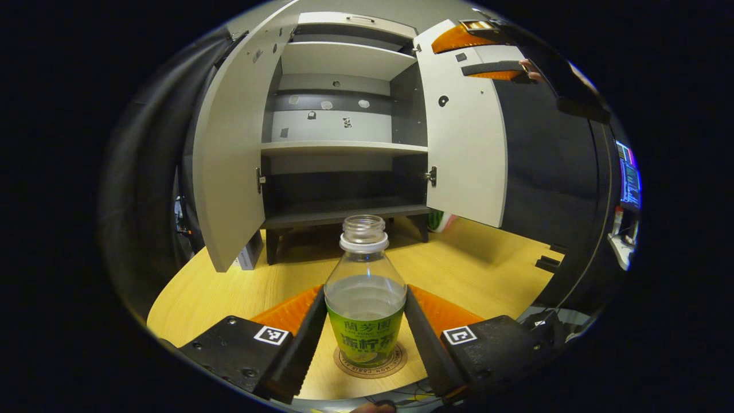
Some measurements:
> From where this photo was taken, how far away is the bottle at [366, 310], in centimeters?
10.7 centimeters.
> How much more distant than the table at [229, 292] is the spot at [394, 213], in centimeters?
19.5 centimeters.
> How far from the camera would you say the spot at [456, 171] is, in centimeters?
39.8 centimeters.
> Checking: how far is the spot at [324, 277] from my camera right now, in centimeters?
40.2 centimeters.
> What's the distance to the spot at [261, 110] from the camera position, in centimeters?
29.1 centimeters.
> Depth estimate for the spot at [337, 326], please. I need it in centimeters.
11.4 centimeters.
